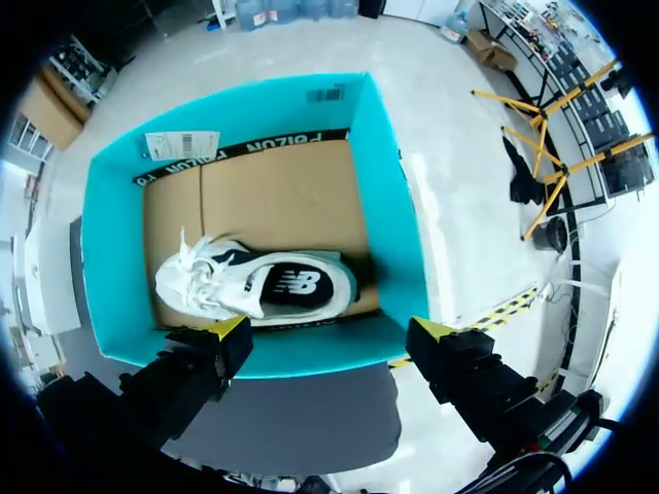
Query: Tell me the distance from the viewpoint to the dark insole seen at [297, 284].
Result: Around 26.4 cm.
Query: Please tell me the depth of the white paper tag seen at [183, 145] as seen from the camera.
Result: I'd estimate 23.6 cm.
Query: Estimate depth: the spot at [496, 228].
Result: It's about 118.7 cm away.
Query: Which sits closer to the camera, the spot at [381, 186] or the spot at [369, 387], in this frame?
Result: Pretty sure it's the spot at [381, 186].
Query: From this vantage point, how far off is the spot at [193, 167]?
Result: The camera is 30.6 cm from the spot at [193, 167].
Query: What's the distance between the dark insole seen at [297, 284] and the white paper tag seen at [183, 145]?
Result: Close to 25.4 cm.
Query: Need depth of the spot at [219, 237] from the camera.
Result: I'd say 30.5 cm.
